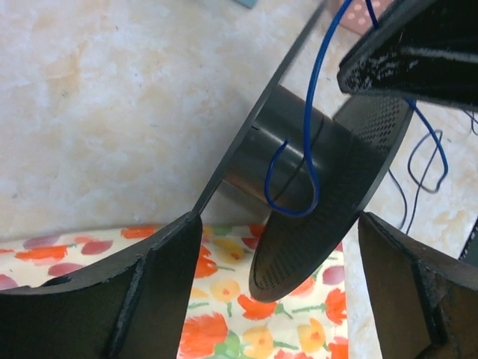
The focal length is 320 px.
The pink basket at pixel column 356, row 19: which way does the floral cloth at pixel column 240, row 328 have to move to get there, right or left?
Answer:
Right
On the screen, to get to the floral cloth at pixel column 240, row 328, which vertical direction does the pink basket at pixel column 356, row 19 need to take?
Answer:
Down
